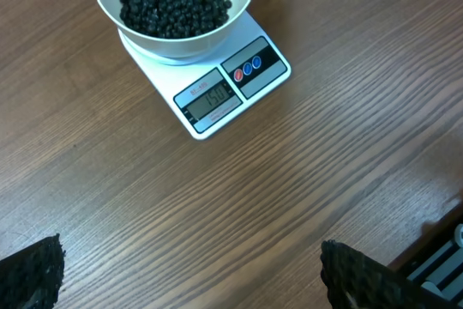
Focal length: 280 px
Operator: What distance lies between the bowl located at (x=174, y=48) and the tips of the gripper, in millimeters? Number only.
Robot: 226
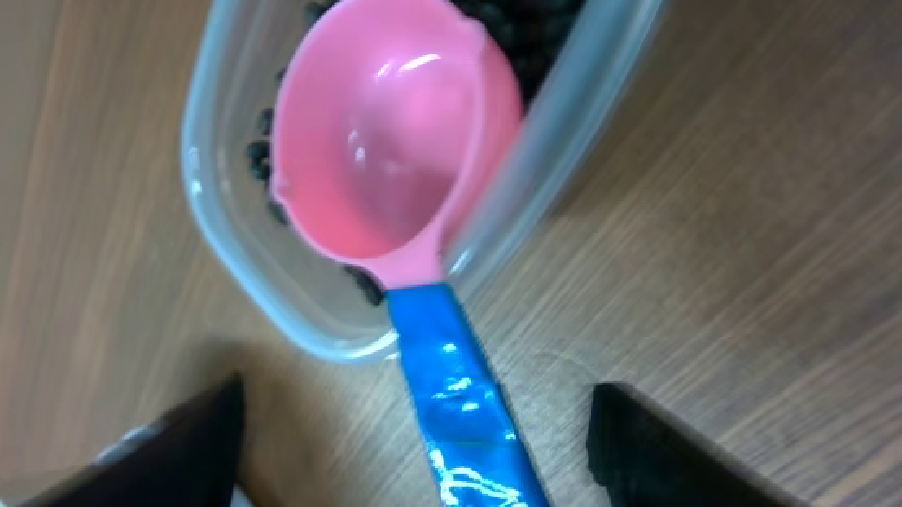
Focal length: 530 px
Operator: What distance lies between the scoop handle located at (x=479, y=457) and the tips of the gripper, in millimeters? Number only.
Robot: 24
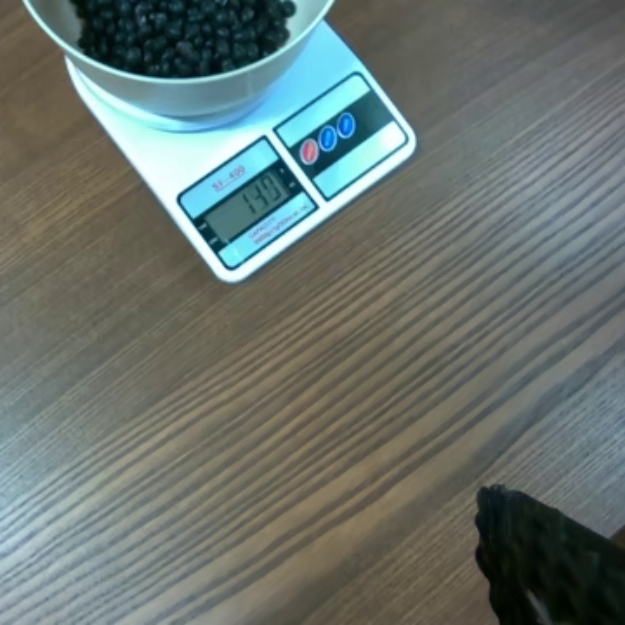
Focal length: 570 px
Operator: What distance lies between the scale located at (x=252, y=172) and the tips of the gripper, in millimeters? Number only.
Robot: 268
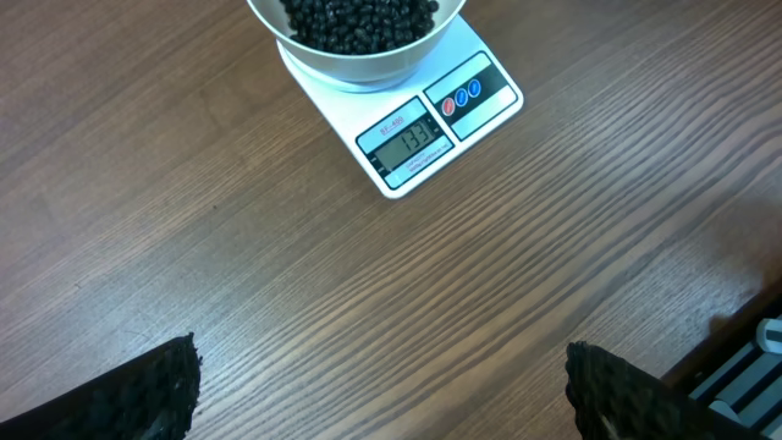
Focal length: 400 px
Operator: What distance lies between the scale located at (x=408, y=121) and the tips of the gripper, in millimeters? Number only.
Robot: 268
